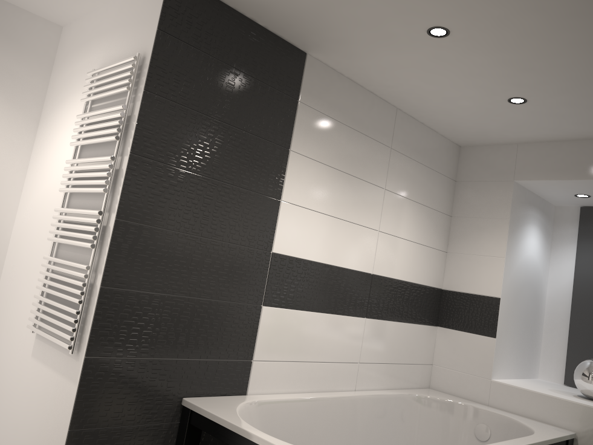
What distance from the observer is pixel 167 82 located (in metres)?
2.33

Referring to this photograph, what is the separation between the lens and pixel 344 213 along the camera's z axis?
323cm

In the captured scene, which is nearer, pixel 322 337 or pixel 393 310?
pixel 322 337

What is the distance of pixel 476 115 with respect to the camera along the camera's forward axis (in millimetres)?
3476

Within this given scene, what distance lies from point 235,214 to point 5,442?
148cm

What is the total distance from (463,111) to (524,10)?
127 centimetres

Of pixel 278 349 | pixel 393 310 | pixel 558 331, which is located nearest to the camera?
pixel 278 349

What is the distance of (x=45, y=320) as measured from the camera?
2.47 m

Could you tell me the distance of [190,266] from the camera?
247 cm

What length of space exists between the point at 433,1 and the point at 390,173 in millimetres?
1451

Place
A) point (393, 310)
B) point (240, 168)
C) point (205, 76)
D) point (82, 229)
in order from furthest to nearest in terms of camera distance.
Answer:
point (393, 310)
point (240, 168)
point (205, 76)
point (82, 229)

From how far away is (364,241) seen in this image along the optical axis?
3.38m

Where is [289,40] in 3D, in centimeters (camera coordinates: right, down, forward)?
(-4, -97, 282)

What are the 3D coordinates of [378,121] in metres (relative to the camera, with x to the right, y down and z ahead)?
(0.53, -0.65, 3.43)

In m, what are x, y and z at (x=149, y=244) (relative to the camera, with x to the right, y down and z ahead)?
(-0.64, 0.09, 2.31)

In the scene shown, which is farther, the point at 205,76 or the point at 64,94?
the point at 64,94

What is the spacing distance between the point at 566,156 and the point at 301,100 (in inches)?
76.7

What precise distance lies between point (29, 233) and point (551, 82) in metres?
2.87

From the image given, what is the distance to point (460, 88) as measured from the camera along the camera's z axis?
3083 mm

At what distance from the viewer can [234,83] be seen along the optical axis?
2.59m

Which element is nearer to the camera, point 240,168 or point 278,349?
point 240,168

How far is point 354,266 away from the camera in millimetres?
3318

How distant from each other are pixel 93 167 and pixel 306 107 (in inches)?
47.4
